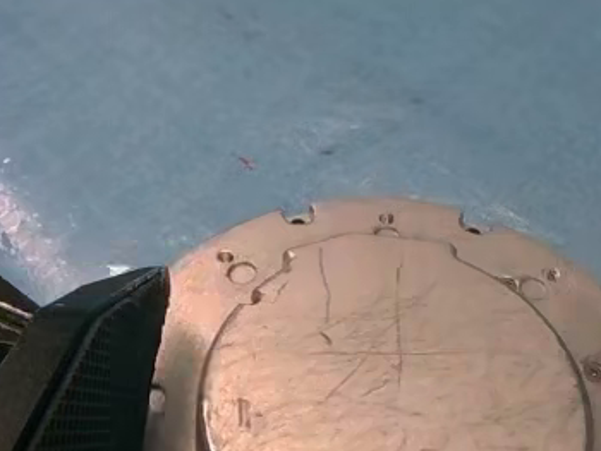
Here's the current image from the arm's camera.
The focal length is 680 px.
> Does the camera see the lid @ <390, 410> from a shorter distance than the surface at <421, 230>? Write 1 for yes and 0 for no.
1
